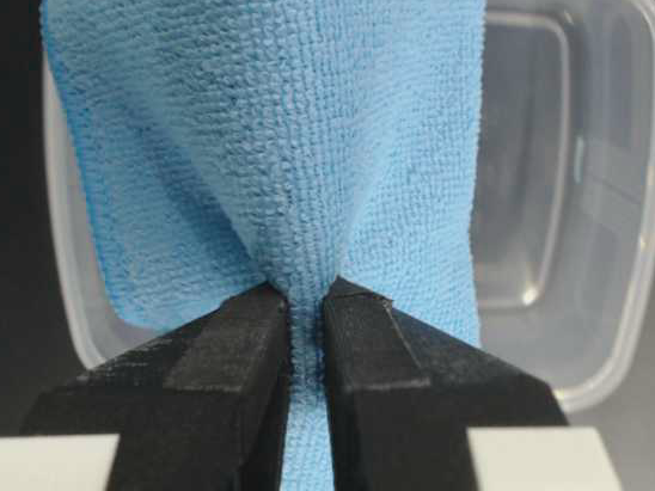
i need the depth for the spot at pixel (0, 26)
I need it in cm. Digits only. -> 29.3
10 cm: is the spot at pixel (592, 169) farther than that from the camera? -> yes
how far away is the spot at pixel (608, 155) from the camera in this shot
I need it in cm. Digits only. -> 28.7
what depth is the spot at pixel (634, 225) at
I need it in cm. Digits only. -> 27.9
In this photo, does the spot at pixel (38, 66) lie less than 50 cm from the point the shot was taken from? -> yes
depth of the spot at pixel (519, 255)
I need it in cm. Digits only. -> 31.9
What's the distance to the spot at pixel (500, 83) from the camera position? I need it in cm. Digits only. -> 30.1
